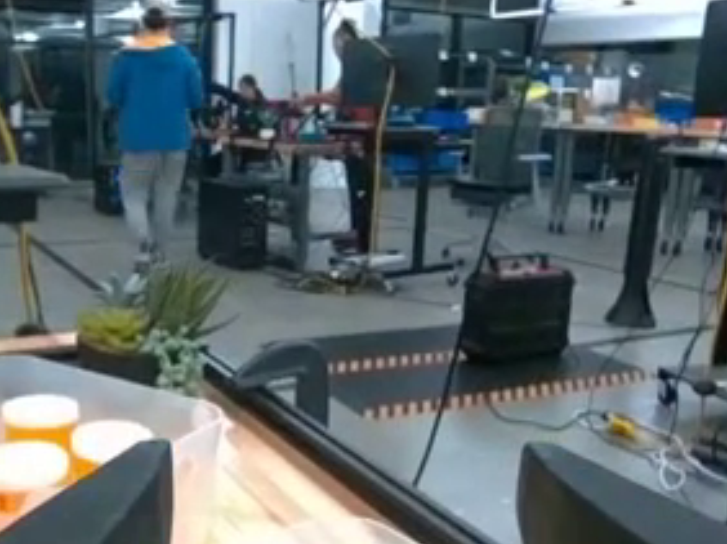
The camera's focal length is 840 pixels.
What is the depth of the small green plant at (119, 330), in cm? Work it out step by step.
Real span ≈ 5.7 cm
Endpoints: (78, 330), (145, 330)
Apparent span = 145 - 78 = 67 px
Distance from the camera = focal length × real span / apparent span = 840 × 5.7 / 67 = 71.5 cm
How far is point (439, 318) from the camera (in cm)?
438.2
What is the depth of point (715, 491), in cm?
249.5
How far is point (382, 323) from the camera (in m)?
4.29
